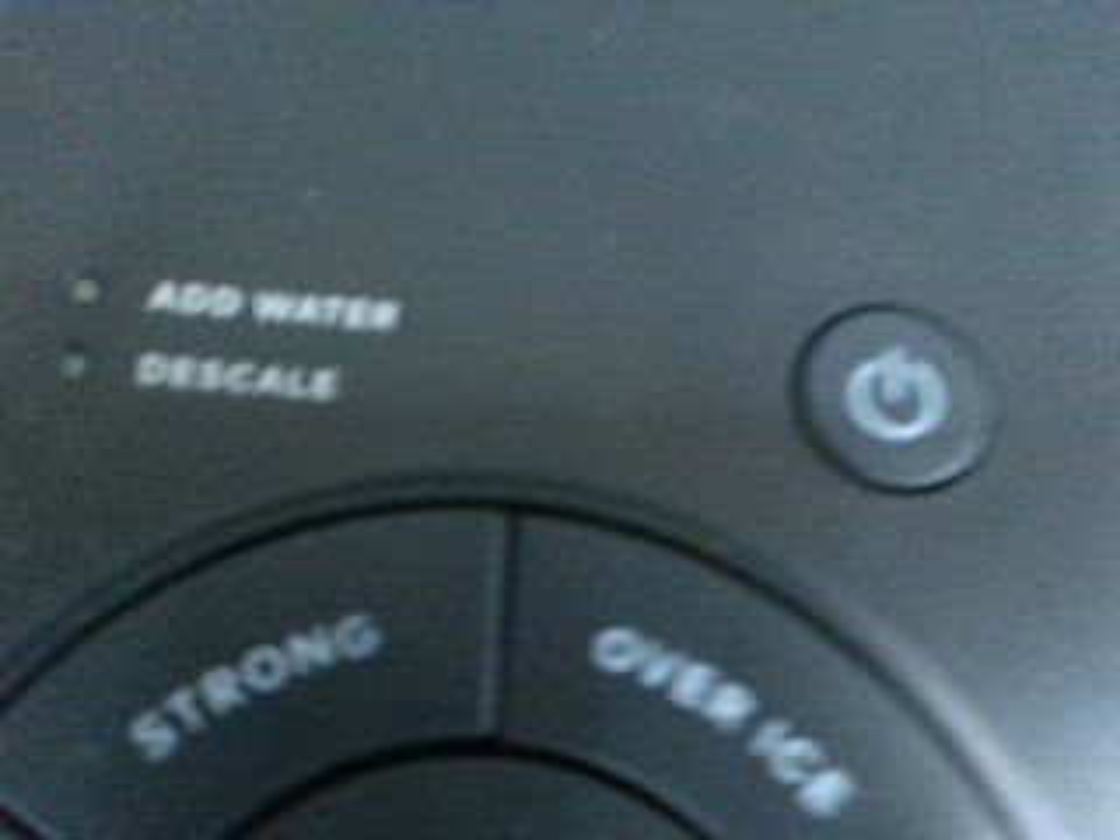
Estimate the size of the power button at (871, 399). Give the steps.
Physical span ≈ 1.2 cm
Edge pixels: (799, 399), (992, 399)
Apparent span = 992 − 799 = 193 px
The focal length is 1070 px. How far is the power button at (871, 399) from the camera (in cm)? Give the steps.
Distance from the camera = focal length × physical span ÷ apparent span = 1070 × 1.2 ÷ 193 = 6.7 cm
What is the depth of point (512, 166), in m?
0.069
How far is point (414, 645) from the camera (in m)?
0.060
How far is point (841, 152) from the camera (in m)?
0.072
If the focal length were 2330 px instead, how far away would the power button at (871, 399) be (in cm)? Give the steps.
Distance from the camera = focal length × physical span ÷ apparent span = 2330 × 1.2 ÷ 193 = 14.5 cm
